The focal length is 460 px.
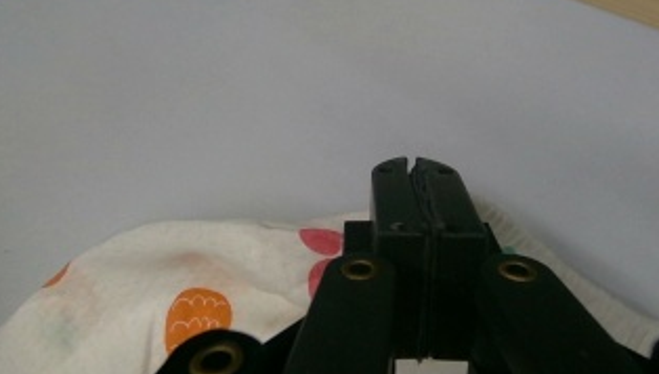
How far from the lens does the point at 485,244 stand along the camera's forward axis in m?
0.078

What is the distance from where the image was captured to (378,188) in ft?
0.324

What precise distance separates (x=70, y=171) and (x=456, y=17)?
19.6cm

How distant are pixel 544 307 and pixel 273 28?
0.212 meters

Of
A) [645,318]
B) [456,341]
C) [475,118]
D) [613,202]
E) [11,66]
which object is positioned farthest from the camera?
[11,66]

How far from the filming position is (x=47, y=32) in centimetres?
28.8

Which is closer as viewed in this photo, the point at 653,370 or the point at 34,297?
the point at 653,370

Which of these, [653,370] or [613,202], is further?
[613,202]

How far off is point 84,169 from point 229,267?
0.322 feet

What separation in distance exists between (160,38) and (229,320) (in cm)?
17.2

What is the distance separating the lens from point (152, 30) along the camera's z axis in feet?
0.867

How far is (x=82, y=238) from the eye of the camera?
19.9 centimetres

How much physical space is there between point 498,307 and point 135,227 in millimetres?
165

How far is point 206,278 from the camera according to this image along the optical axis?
17.3 cm

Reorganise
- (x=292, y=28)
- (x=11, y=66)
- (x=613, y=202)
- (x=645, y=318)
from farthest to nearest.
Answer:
(x=11, y=66), (x=292, y=28), (x=613, y=202), (x=645, y=318)

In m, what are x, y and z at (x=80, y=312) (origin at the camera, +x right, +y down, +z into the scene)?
(-0.091, 0.046, 0.177)

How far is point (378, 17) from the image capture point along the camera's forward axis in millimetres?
225

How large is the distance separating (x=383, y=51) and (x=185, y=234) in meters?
0.119

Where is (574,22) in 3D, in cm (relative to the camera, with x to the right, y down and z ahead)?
(11.1, -7.5, 19.4)

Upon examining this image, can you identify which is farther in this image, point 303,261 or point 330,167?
point 330,167

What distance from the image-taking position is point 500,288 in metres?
0.069

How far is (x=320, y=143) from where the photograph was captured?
0.194 meters

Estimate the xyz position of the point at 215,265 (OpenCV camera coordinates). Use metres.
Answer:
(-0.042, 0.029, 0.174)
